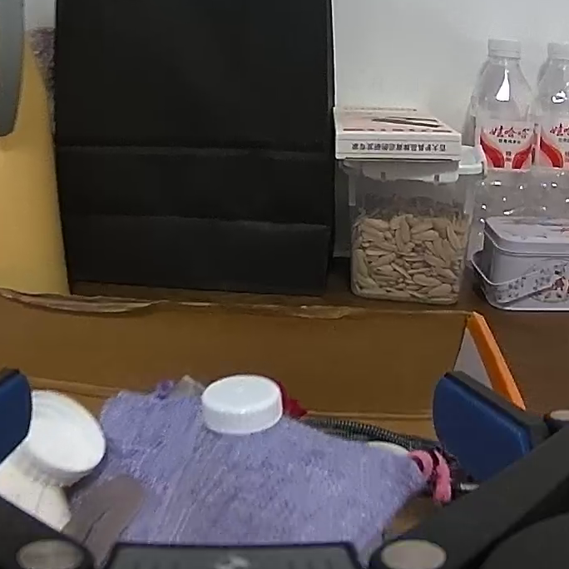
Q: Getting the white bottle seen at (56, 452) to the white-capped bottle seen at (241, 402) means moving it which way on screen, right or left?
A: Right.
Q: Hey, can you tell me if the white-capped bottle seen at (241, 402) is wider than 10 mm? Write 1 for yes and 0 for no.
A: 1
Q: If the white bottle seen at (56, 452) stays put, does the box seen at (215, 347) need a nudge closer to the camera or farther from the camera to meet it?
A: Closer.
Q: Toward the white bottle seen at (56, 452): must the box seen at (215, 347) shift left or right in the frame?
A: Left.
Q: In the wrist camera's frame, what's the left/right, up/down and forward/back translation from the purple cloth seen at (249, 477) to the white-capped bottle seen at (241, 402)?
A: Left by 2 mm, up by 17 mm and forward by 30 mm.
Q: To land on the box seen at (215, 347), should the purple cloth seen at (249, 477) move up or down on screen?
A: Up.
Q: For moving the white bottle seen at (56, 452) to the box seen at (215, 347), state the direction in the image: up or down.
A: Up.
